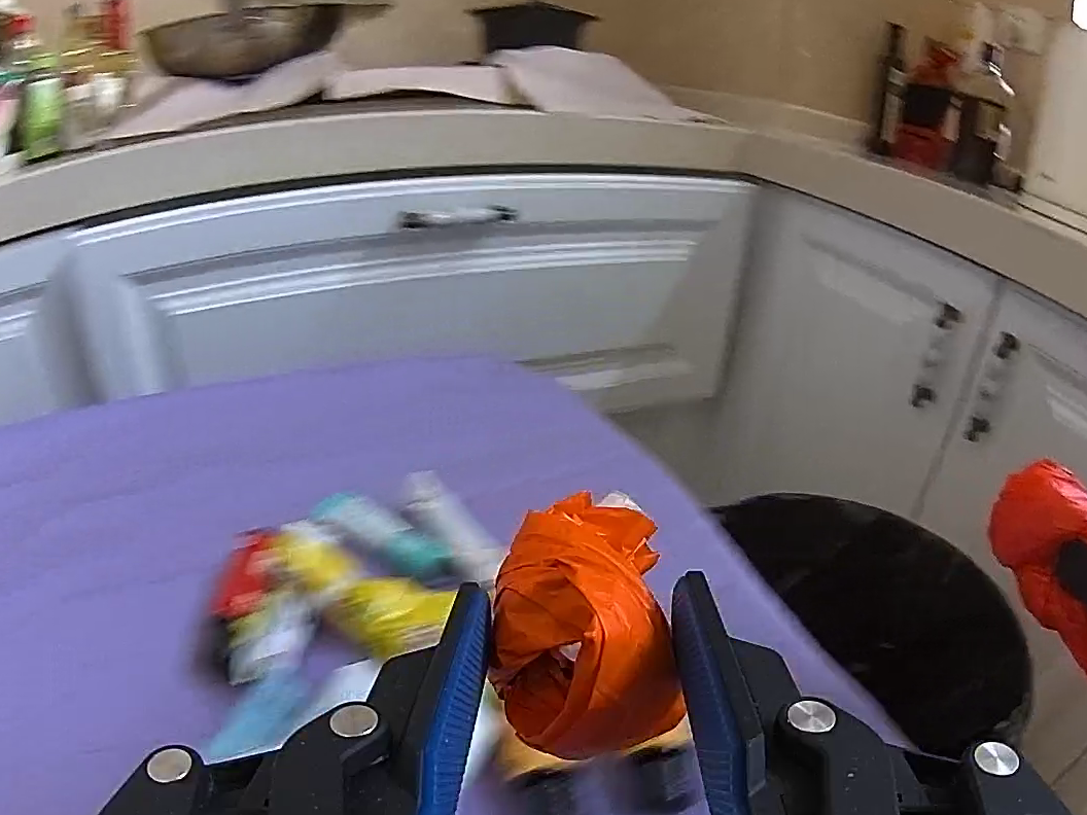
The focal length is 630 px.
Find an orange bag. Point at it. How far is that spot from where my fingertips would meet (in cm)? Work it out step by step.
Where the fingertips would meet: pixel (578, 607), depth ≈ 13.1 cm
Orange bag: pixel (585, 678), depth ≈ 10.2 cm
Forward = object depth − fingertip depth = 10.2 − 13.1 = -2.9 cm
Right of the fingertips ≈ 0.1 cm
Down from the fingertips ≈ 0.5 cm
Distance = √(forward² + right² + down²) = √((-2.9)² + 0.1² + 0.5²) = 2.9 cm
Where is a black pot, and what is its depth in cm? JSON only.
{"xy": [528, 24], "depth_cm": 77.2}
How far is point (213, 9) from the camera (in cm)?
76.4
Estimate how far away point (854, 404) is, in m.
0.70
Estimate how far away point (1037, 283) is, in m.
0.44
